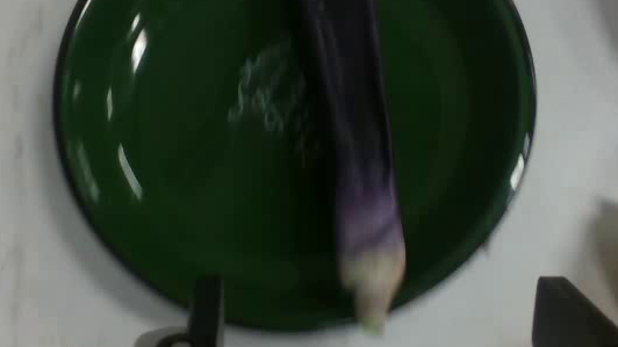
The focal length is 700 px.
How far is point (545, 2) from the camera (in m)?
0.364
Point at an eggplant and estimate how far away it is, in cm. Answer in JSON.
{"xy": [347, 123], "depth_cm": 31.6}
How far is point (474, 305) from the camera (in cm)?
32.8
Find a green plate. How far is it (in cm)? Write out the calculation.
Location: (123, 192)
Edge pixels: (54, 110), (534, 110)
Size in pixels = 534 - 54 = 480 px
Actual size ≈ 22.3 cm
Depth = focal length * actual size / size in pixels = 700 * 22.3 / 480 = 32.5 cm
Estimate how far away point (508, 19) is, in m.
0.340
